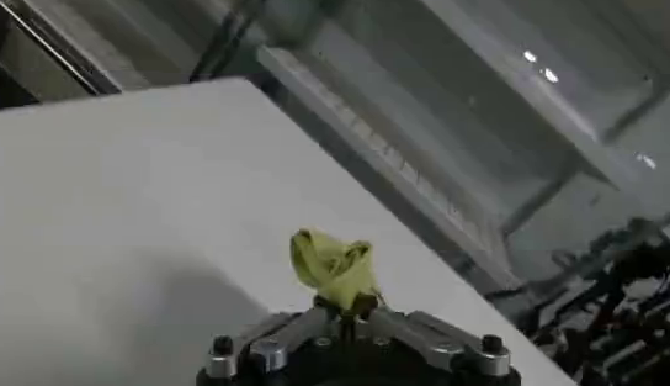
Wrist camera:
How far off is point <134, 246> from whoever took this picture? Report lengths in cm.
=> 26 cm
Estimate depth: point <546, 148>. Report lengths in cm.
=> 131 cm
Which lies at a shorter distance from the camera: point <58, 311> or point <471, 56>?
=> point <58, 311>
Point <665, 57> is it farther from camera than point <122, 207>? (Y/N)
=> Y
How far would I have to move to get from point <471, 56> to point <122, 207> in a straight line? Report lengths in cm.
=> 123 cm
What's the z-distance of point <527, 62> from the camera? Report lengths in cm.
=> 129 cm
